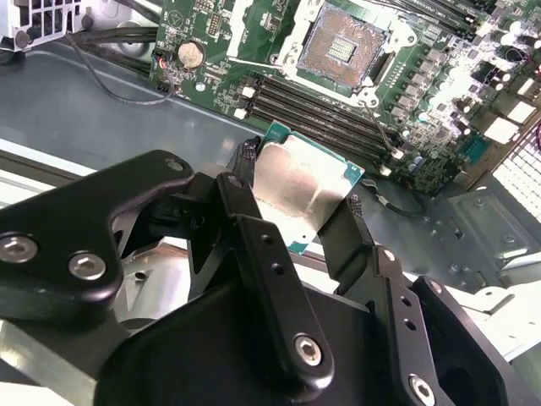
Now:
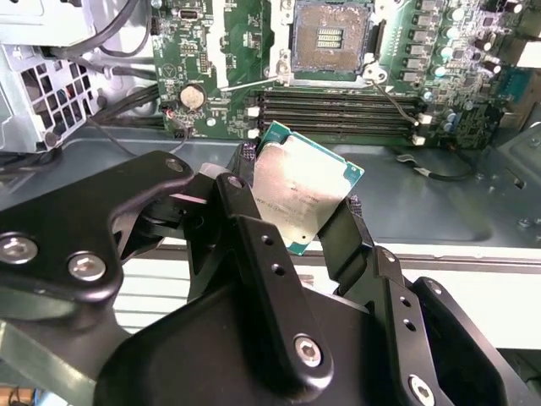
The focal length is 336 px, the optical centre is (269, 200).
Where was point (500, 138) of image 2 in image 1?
[449, 191]
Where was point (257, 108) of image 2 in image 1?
[252, 90]
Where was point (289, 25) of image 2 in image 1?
[310, 23]
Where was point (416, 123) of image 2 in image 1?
[389, 155]
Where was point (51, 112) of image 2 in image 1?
[32, 10]
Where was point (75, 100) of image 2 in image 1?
[60, 8]
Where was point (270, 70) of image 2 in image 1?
[278, 58]
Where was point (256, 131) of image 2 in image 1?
[243, 112]
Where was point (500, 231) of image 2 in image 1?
[435, 269]
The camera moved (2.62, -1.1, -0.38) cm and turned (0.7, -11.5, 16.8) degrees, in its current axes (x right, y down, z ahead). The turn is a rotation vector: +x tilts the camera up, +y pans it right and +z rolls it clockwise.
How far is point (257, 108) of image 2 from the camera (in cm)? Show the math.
In image 1: (252, 90)
Lens distortion: small
Corrected for the turn = (252, 90) rotated by (-0.7, 11.5, -16.8) degrees = (288, 94)
Disparity in x = 288 - 257 = 31 px
Pixels from centre = 288 - 269 = 19 px
Depth = (focal length · move right - pixels from centre · move ahead) / disparity = (336 · 2.62 - 19 · (-0.38)) / 31 = (880.32 - (-7.22)) / 31 = 887.54 / 31 = 28.6 cm
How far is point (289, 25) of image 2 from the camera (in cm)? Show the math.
In image 1: (310, 23)
Lens distortion: small
Corrected for the turn = (310, 23) rotated by (-0.7, 11.5, -16.8) degrees = (325, 9)
Disparity in x = 325 - 289 = 36 px
Pixels from centre = 325 - 269 = 56 px
Depth = (focal length · move right - pixels from centre · move ahead) / disparity = (336 · 2.62 - 56 · (-0.38)) / 36 = (880.32 - (-21.28)) / 36 = 901.6 / 36 = 25.0 cm
